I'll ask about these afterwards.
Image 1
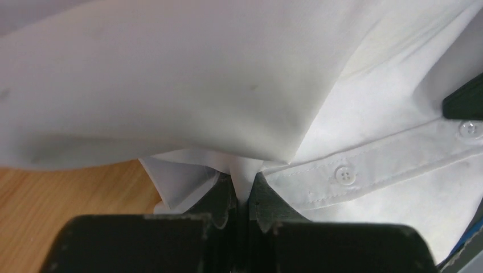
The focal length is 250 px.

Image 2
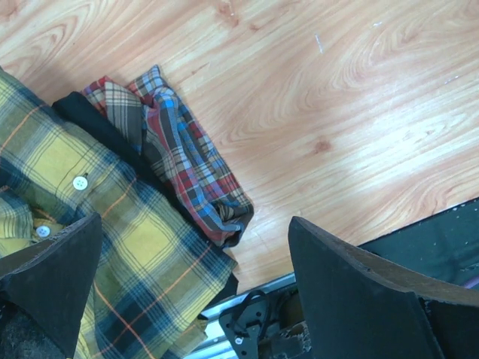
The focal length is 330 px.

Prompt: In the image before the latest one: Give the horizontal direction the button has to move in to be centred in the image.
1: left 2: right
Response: 1

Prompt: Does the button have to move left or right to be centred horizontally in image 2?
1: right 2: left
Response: 1

